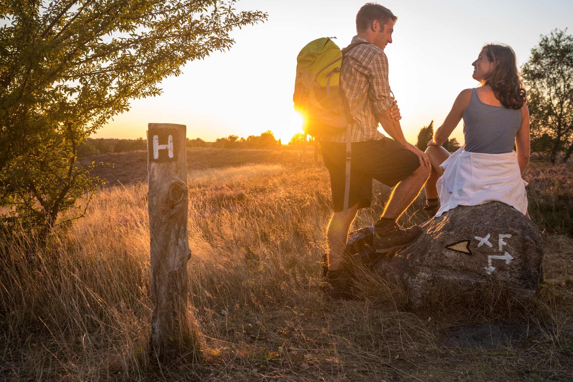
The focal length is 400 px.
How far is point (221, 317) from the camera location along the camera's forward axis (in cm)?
398

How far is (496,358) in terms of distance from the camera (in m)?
2.91

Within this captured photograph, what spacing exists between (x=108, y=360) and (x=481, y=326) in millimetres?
2973

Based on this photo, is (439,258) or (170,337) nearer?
(170,337)

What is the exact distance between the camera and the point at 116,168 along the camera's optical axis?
96.8 ft

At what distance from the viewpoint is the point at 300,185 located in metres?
12.1

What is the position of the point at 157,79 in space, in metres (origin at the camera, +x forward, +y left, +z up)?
(5.19, 1.62, 1.42)

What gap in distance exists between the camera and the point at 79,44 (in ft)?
14.4

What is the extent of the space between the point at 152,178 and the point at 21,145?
2.66 metres

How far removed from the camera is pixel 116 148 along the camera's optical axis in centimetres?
4405

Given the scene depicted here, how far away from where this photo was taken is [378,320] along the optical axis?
3.62 meters

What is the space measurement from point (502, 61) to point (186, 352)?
150 inches

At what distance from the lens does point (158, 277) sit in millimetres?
2913

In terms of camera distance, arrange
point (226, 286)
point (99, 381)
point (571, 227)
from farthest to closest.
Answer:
1. point (571, 227)
2. point (226, 286)
3. point (99, 381)

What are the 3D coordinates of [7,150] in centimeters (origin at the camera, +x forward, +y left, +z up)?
(459, 304, 45)

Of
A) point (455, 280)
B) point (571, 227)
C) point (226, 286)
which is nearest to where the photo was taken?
point (455, 280)

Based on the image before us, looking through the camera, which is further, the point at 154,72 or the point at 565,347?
the point at 154,72

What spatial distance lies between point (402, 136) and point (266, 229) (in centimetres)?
347

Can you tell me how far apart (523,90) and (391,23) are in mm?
1443

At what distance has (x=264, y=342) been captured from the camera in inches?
136

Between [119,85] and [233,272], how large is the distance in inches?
106

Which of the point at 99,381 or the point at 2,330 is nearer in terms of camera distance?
the point at 99,381

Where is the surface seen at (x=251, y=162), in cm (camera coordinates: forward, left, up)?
(3635, 307, 256)
